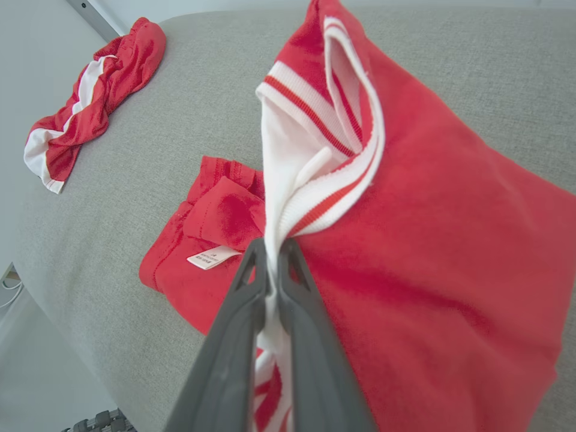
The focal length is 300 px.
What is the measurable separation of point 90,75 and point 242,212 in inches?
15.07

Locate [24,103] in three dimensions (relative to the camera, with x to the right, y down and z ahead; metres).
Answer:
(-0.715, -0.306, 0.761)

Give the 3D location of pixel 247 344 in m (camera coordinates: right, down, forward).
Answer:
(-0.009, 0.028, 0.065)

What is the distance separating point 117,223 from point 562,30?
0.434 meters

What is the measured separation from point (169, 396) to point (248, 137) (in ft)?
0.741

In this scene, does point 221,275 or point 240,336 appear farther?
point 221,275

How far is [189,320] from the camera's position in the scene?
22.3cm

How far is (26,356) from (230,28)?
1.078 metres

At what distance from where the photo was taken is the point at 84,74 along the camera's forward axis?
41.4 cm

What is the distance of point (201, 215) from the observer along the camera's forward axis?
21.1 centimetres

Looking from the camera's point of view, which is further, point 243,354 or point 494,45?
point 494,45

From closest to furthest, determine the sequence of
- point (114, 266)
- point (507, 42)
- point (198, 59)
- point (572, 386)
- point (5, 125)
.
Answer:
point (572, 386) < point (507, 42) < point (114, 266) < point (198, 59) < point (5, 125)

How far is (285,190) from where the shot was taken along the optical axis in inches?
4.12

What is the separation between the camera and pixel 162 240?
24.5 centimetres

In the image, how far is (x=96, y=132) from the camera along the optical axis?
0.381 meters

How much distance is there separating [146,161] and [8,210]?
2.662 feet

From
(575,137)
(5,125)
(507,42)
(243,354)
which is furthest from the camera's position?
(5,125)

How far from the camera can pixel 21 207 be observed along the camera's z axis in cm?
44.8

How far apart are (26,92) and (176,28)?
2.003 ft

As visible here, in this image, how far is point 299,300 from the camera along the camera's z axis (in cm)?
7.6

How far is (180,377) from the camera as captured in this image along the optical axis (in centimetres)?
22.6

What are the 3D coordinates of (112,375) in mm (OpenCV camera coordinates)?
(-158, 144, 260)

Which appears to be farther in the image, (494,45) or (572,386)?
(494,45)
